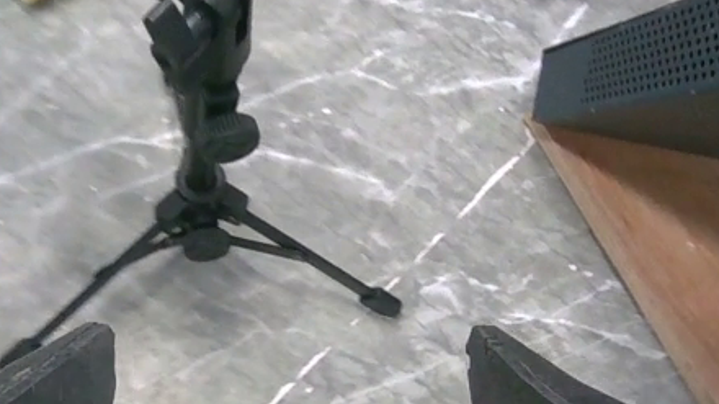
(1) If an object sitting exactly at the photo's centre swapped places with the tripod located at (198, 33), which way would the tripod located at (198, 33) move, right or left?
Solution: Right.
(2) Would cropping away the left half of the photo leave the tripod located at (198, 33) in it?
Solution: No.
